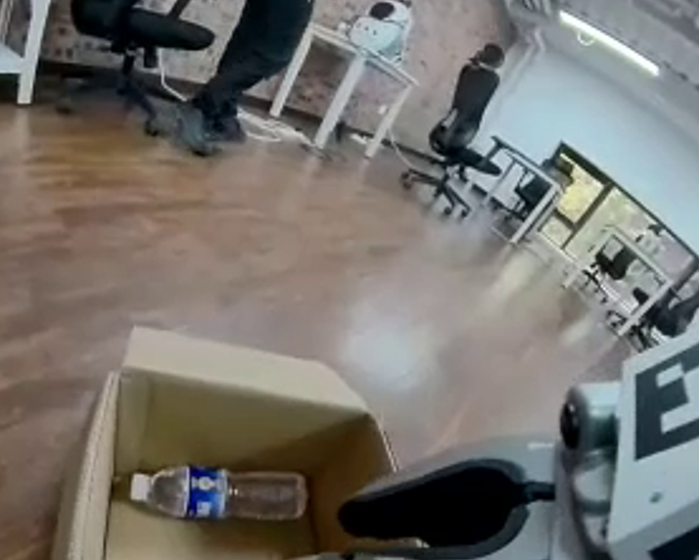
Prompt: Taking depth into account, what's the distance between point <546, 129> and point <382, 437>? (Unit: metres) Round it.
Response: That's roughly 5.9 meters.

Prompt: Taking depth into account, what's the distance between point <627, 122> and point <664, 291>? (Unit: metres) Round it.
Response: That's roughly 2.9 meters.

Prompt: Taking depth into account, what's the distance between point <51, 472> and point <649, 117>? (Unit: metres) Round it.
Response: That's roughly 6.3 meters.

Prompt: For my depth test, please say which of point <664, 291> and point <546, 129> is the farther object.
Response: Farther: point <546, 129>

